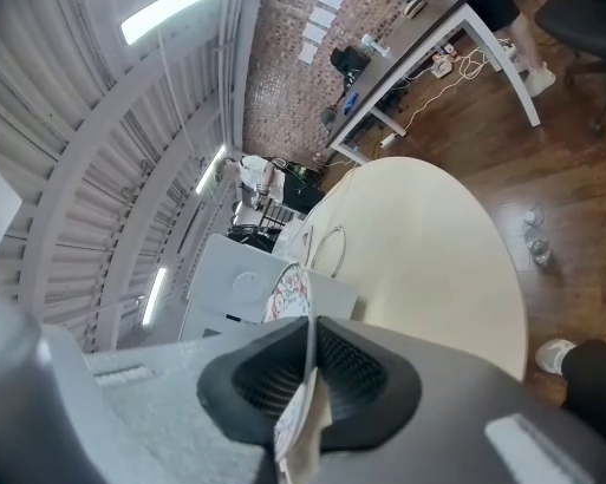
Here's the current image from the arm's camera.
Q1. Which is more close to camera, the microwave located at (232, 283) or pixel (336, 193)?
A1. the microwave located at (232, 283)

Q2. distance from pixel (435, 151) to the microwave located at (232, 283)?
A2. 1586 mm

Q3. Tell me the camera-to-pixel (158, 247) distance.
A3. 3513 mm

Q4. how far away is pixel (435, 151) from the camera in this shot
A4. 1074 mm

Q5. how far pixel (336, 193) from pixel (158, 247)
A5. 4491 mm

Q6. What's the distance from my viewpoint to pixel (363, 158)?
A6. 1243 mm

